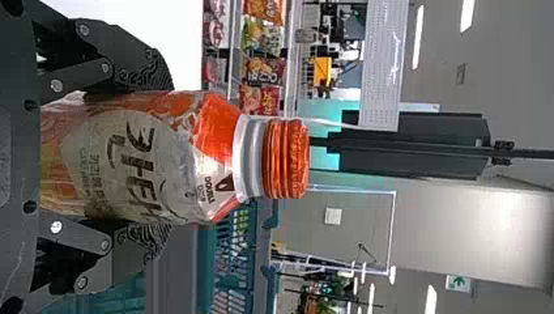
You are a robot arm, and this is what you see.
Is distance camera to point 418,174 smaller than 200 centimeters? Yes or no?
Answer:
Yes
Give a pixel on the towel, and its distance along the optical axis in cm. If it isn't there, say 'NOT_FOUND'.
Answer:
NOT_FOUND
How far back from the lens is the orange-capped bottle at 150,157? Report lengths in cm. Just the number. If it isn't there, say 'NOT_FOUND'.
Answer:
12.2
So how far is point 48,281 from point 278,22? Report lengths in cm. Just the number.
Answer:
160.7
